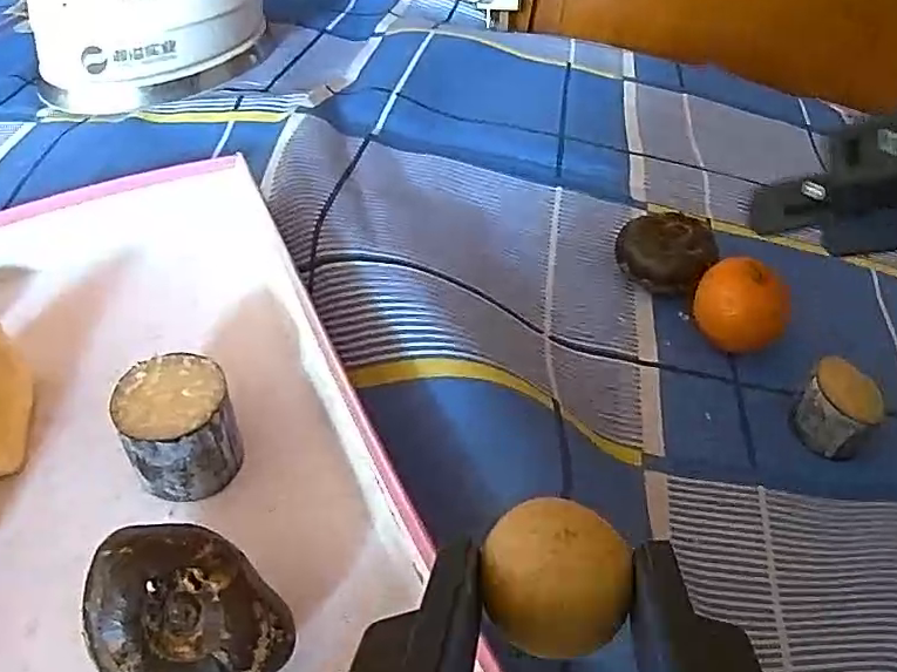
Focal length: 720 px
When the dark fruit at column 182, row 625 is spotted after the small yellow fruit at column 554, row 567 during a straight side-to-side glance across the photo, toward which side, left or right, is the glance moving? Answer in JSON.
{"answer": "left"}
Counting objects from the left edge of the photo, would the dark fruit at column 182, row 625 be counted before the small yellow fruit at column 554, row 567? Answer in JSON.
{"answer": "yes"}
